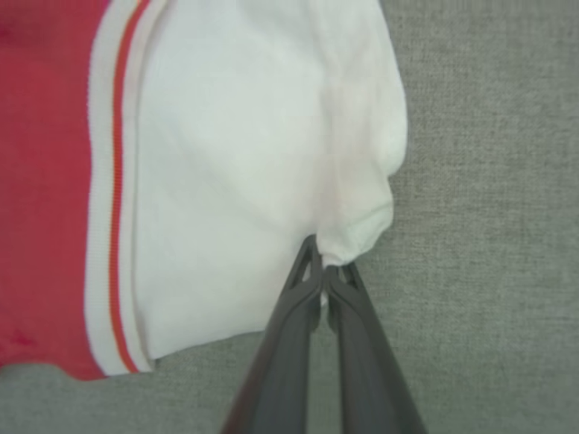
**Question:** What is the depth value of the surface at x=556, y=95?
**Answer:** About 0.099 m from the camera.

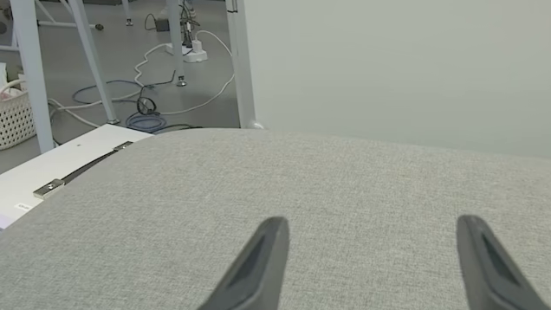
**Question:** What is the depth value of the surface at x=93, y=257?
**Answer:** About 0.303 m from the camera.

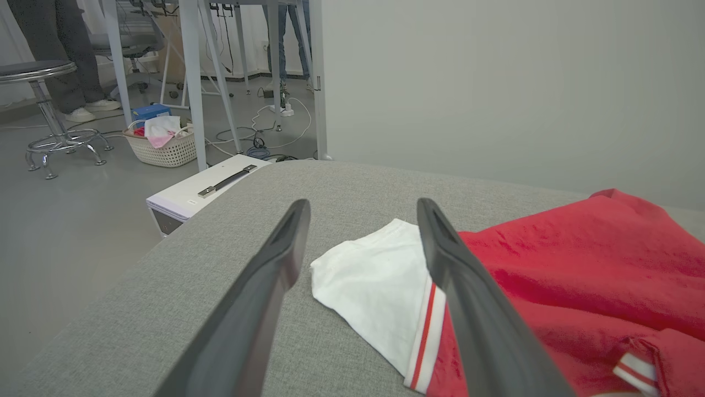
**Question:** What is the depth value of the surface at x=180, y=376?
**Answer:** About 0.049 m from the camera.

